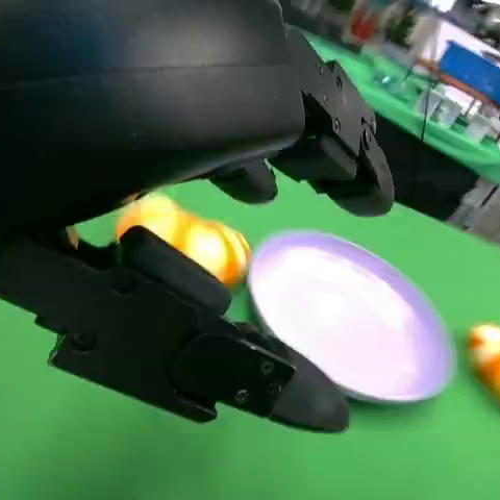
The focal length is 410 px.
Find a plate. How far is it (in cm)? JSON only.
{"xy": [326, 296], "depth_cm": 38.7}
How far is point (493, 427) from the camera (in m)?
0.343
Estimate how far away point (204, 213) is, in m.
0.416
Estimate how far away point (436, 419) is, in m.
0.322
